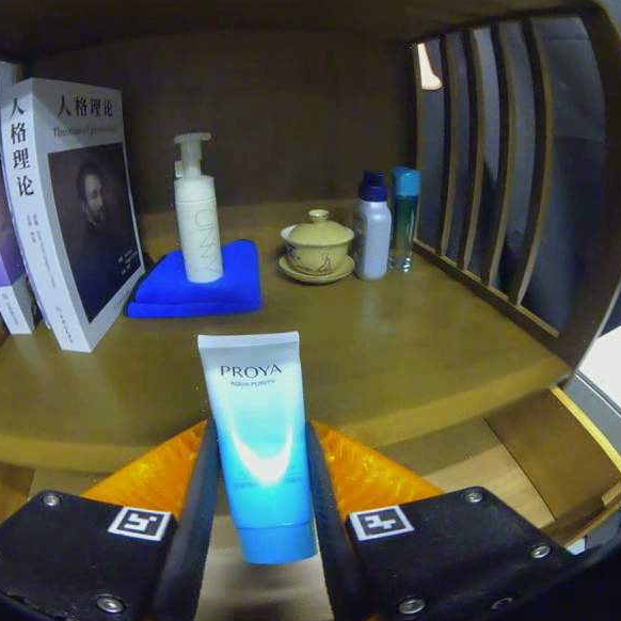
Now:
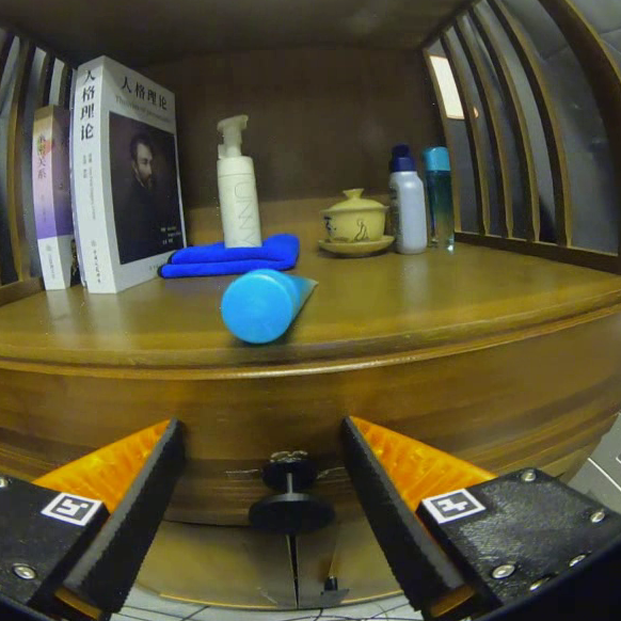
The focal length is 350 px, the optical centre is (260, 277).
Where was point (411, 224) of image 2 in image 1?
[374, 255]
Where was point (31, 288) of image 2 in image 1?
out of view
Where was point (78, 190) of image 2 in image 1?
[28, 250]
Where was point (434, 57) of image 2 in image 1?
[425, 52]
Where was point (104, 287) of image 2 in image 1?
[77, 346]
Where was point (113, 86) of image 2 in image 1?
[48, 118]
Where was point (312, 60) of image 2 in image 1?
[282, 42]
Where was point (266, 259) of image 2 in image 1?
[233, 302]
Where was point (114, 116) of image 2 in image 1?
[54, 156]
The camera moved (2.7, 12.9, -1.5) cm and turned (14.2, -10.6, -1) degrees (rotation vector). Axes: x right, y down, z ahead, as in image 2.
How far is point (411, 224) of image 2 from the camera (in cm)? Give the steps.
Match in image 1: (374, 255)
Lens distortion: too large to triangulate
Depth: about 36.2 cm
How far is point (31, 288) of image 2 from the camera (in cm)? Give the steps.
Match in image 1: out of view, so can't triangulate
Depth: about 31.3 cm
